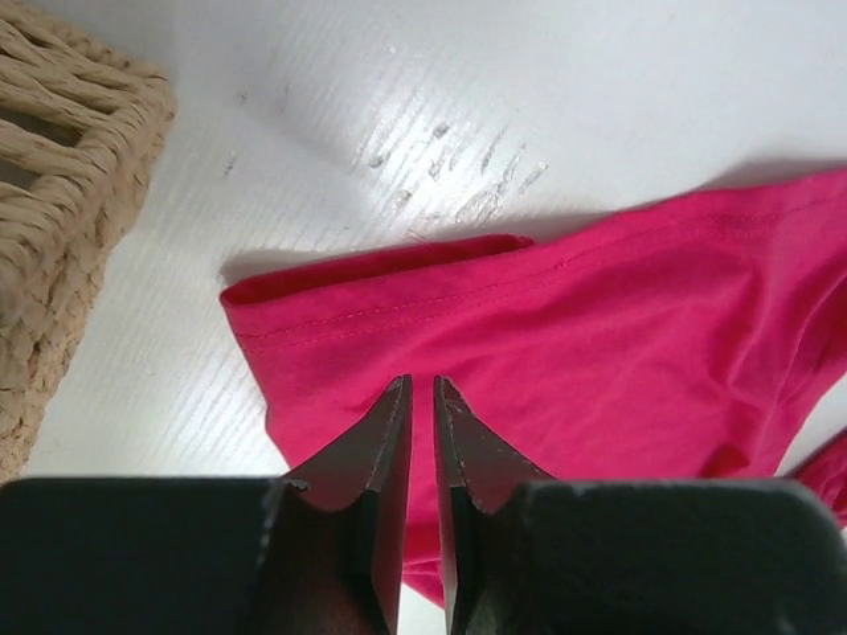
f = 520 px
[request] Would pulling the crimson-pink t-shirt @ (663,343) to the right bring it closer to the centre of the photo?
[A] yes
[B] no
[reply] B
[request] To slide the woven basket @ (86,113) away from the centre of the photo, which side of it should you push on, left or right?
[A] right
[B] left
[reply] A
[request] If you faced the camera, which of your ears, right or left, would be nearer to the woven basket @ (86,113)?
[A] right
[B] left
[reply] A
